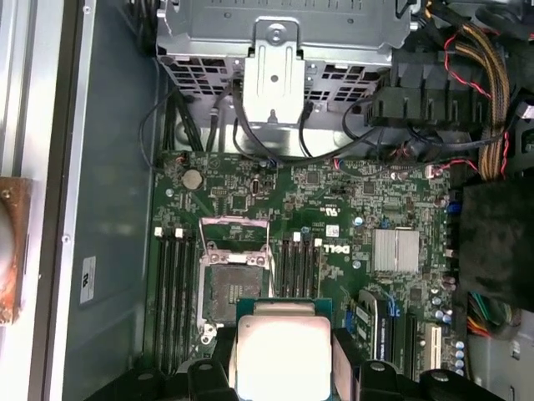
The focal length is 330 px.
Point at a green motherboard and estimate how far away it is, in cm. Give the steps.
Position in the image: (349, 233)
Edges: (149, 261), (444, 272)
Size in the image = sqrt((444 - 149)^2 + (272 - 261)^2) = 295 px
Actual size ≈ 29.9 cm
Distance = focal length * actual size / size in the image = 330 * 29.9 / 295 = 33.4 cm
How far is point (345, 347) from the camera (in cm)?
13.0
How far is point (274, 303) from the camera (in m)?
0.15
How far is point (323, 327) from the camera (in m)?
0.15
